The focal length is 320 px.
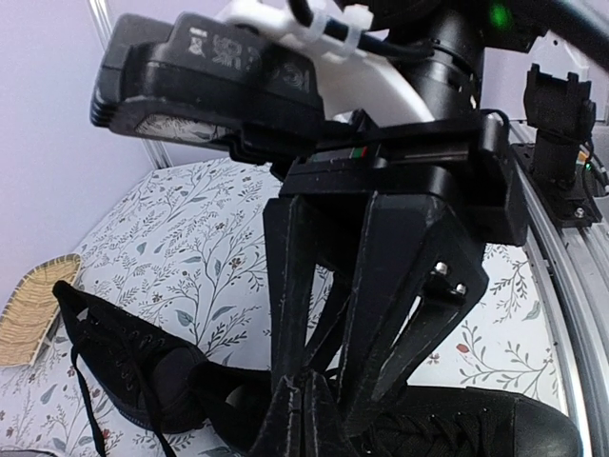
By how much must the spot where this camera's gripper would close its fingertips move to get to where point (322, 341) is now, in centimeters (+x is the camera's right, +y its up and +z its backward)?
(0.8, 0.1, -4.0)

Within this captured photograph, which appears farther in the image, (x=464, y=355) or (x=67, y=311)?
(x=67, y=311)

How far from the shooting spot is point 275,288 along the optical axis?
0.120 meters

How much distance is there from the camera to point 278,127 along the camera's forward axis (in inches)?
2.81

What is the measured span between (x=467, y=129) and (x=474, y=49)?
0.075m

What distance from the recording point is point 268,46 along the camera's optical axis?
6.5cm

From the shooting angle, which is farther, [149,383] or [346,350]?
[149,383]

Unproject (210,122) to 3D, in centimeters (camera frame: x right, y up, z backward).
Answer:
(-2.0, 2.2, -6.5)

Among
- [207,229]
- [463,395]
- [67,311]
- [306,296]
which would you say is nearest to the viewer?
[306,296]

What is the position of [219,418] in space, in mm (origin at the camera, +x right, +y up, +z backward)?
(-51, -121, -173)

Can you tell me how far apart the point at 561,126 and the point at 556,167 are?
6.6cm

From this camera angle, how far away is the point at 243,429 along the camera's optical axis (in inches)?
6.45

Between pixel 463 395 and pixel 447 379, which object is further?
pixel 447 379

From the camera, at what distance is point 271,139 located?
0.075 m

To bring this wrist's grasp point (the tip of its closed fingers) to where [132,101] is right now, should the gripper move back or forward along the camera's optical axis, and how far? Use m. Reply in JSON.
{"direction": "back", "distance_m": 0.039}

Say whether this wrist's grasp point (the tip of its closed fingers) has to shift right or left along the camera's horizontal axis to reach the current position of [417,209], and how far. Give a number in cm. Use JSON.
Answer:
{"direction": "right", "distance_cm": 3.0}

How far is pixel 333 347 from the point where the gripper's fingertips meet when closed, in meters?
0.044

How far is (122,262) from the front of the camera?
1.427 ft

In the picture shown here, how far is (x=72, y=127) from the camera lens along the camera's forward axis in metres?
0.514

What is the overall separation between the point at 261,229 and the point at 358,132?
0.311 m

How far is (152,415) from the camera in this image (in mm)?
188

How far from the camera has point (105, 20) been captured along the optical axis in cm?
53.3

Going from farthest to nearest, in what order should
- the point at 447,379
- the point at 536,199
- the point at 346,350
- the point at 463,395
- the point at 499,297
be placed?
the point at 536,199
the point at 499,297
the point at 447,379
the point at 463,395
the point at 346,350

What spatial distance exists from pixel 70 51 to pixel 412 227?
2.397ft

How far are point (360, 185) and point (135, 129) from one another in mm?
68

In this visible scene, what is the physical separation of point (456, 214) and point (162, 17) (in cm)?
69.6

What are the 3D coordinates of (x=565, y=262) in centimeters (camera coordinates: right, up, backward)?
(26.4, -3.8, -24.9)
